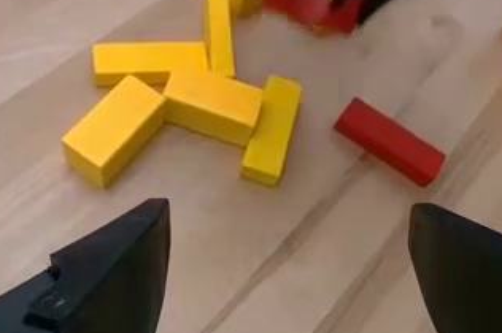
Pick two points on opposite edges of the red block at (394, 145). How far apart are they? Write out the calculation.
Real size: about 7.5 cm
Edges: (343, 111), (437, 174)
Apparent size = sqrt((437 - 343)^2 + (174 - 111)^2) = 113 px
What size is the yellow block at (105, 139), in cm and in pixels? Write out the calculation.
Real size: about 6.4 cm
Edges: (78, 170), (150, 89)
Apparent size = sqrt((150 - 78)^2 + (170 - 89)^2) = 108 px
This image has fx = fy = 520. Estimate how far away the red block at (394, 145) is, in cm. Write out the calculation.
Distance = focal length * real size / apparent size = 520 * 7.5 / 113 = 34.5 cm
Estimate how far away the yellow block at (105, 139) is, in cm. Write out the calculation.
Distance = focal length * real size / apparent size = 520 * 6.4 / 108 = 30.8 cm
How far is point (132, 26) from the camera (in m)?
0.372
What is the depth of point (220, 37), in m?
0.352
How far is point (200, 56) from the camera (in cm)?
35.0
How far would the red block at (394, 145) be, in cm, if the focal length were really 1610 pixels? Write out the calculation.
Distance = focal length * real size / apparent size = 1610 * 7.5 / 113 = 106.9 cm
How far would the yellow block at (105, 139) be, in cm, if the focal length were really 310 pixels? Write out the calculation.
Distance = focal length * real size / apparent size = 310 * 6.4 / 108 = 18.4 cm
